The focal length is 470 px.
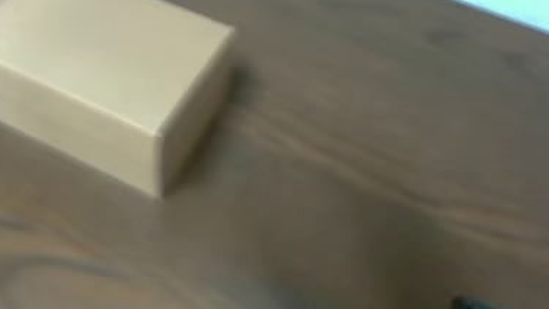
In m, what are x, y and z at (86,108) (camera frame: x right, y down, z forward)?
(-0.137, -0.034, 0.331)

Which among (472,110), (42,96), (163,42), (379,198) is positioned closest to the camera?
(42,96)

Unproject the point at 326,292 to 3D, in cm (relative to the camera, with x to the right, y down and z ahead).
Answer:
(4.1, 11.3, 39.4)

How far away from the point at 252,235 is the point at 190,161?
0.305ft

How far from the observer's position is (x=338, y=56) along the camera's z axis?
1.824 feet

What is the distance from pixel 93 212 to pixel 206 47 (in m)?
0.17

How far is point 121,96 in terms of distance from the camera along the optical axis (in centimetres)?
33.5

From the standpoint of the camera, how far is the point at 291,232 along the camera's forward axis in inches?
16.46

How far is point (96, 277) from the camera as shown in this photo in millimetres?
361

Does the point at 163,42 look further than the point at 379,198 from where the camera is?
No

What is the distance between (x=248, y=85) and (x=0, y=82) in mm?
245

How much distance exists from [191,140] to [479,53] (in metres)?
0.38

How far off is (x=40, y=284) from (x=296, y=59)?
35.4 centimetres

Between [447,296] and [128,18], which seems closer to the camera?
[128,18]

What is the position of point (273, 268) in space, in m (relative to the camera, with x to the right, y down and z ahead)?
(-0.002, 0.095, 0.396)

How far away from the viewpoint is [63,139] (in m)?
0.39

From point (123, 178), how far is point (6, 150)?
0.383 ft

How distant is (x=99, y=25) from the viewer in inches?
14.75

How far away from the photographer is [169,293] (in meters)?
0.37

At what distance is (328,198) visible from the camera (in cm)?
44.5

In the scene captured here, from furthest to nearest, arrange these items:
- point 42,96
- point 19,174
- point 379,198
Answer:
point 379,198 → point 19,174 → point 42,96

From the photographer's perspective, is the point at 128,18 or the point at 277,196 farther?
the point at 277,196

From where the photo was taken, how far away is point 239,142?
1.521 feet
